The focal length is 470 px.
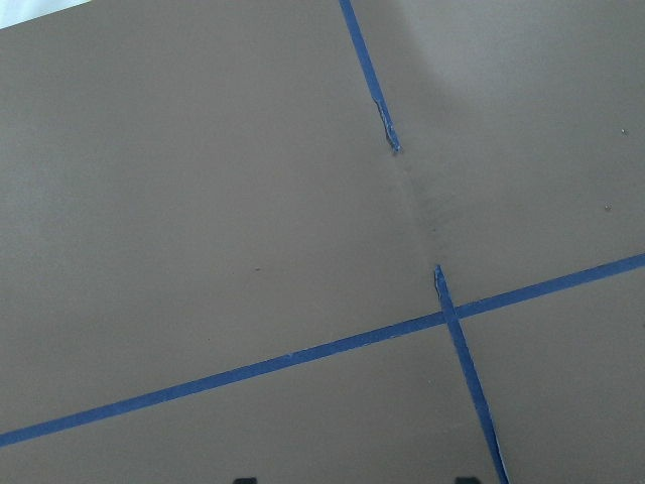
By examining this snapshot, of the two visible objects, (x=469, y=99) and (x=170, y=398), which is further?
(x=469, y=99)

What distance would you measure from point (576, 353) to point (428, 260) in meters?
0.133

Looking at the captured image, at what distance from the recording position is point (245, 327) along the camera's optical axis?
39.2cm

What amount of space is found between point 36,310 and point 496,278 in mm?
396

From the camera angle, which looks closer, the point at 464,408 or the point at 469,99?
the point at 464,408

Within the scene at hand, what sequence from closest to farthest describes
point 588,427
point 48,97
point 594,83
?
point 588,427
point 594,83
point 48,97

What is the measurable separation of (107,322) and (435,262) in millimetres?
285

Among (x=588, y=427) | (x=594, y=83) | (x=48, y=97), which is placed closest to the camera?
(x=588, y=427)

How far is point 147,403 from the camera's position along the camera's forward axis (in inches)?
15.23

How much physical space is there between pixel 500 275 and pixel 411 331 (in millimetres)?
85

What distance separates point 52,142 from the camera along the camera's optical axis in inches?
17.57

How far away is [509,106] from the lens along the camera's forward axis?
412 mm

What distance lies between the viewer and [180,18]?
18.18 inches

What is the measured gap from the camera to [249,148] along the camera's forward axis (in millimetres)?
426

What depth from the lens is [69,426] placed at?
38.9 centimetres

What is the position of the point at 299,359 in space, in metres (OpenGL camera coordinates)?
(-0.019, -0.094, -0.383)

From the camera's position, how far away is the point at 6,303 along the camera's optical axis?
0.416 metres

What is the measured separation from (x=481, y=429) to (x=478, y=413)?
1.1 cm

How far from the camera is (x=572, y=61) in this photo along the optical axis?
416 millimetres

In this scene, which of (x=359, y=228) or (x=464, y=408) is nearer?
(x=464, y=408)

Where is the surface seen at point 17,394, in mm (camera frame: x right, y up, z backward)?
(-261, -128, -398)

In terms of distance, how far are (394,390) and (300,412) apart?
7.7cm

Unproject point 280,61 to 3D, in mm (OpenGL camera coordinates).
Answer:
(-40, 173, -442)
